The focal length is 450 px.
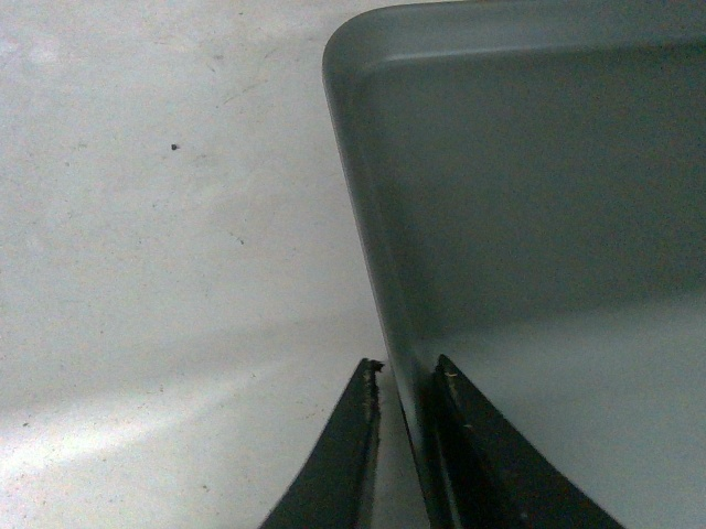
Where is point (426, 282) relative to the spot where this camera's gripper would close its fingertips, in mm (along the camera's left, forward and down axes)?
(-9, 17, -19)

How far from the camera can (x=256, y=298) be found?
11.7 cm

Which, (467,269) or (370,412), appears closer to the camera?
(370,412)

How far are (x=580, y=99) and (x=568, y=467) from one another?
0.427ft

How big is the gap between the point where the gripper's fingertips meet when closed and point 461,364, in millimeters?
16

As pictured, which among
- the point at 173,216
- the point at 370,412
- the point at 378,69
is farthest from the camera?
the point at 378,69

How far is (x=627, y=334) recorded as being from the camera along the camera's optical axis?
0.110 meters

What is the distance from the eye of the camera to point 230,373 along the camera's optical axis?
108 millimetres

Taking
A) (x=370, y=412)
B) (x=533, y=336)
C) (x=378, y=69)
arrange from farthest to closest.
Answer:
1. (x=378, y=69)
2. (x=533, y=336)
3. (x=370, y=412)

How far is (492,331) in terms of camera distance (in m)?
0.108

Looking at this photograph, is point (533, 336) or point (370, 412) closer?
point (370, 412)

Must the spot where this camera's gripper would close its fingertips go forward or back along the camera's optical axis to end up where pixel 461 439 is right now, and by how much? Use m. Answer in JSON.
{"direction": "back", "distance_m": 0.023}

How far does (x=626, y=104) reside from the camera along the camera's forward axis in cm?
16.2

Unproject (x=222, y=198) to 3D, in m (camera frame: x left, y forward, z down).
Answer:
(0.040, 0.132, -0.021)

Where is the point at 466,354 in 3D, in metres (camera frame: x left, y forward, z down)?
(-0.026, 0.105, 0.020)

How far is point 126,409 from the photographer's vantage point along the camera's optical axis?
102 millimetres

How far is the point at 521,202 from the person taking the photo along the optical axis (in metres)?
0.133

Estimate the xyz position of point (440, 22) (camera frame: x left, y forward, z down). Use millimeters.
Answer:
(-31, 163, -92)

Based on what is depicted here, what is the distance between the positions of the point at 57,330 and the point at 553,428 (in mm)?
123

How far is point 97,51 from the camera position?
16.3 centimetres

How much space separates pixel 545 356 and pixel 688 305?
0.048m

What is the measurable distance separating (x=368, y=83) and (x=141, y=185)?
8.5 cm

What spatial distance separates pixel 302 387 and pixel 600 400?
0.227 ft

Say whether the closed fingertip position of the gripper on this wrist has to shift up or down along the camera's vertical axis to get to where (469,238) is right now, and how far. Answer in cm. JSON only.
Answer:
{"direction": "up", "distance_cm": 3.2}

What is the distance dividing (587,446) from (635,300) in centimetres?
4.6

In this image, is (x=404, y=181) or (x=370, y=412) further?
(x=404, y=181)

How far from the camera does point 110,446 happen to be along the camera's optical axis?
0.316 ft
